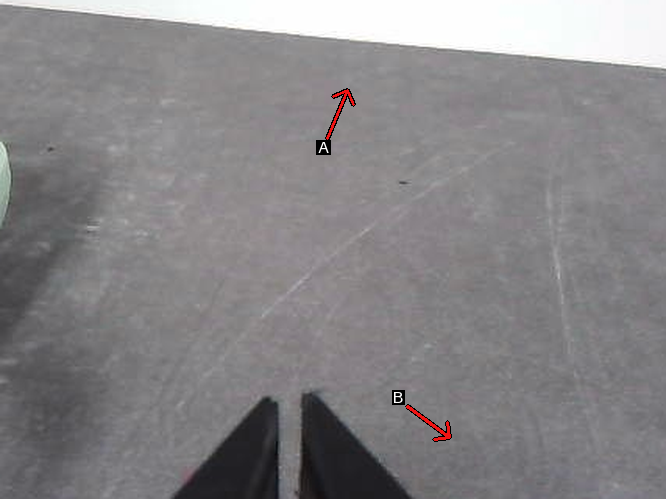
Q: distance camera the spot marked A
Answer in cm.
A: Around 57.7 centimeters.
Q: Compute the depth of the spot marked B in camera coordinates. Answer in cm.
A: Around 27.9 centimeters.
